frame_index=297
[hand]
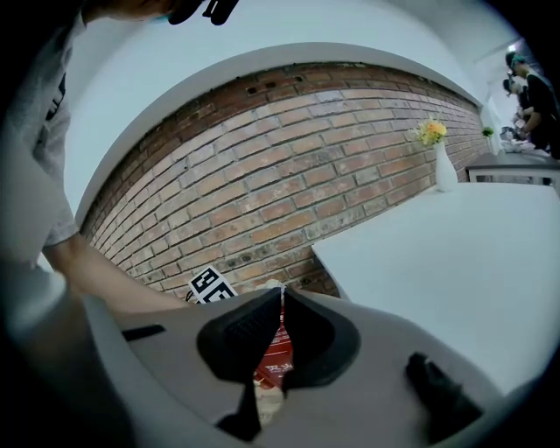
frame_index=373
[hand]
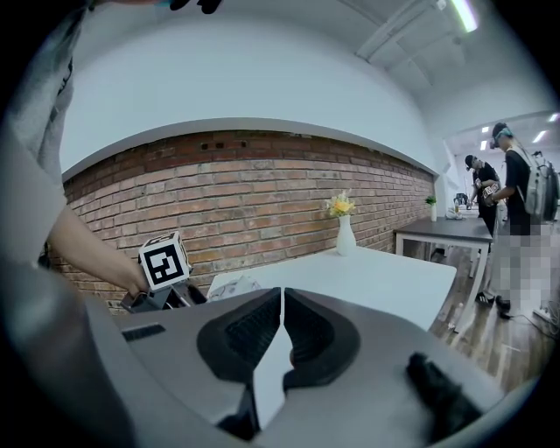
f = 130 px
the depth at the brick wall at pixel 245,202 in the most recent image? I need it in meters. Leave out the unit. 0.618
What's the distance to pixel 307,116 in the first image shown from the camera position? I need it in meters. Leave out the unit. 0.398
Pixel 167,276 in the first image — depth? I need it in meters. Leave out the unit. 0.483
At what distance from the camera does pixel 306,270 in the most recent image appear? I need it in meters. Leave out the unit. 0.533
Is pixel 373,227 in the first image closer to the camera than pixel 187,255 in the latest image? yes
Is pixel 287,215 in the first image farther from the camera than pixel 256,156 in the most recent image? no
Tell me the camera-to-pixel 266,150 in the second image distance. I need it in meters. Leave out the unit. 0.640
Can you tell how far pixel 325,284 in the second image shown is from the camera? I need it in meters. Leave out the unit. 0.406
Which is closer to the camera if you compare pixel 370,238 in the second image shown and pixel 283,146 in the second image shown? pixel 283,146 in the second image shown
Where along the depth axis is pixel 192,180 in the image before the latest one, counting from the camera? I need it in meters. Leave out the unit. 0.422
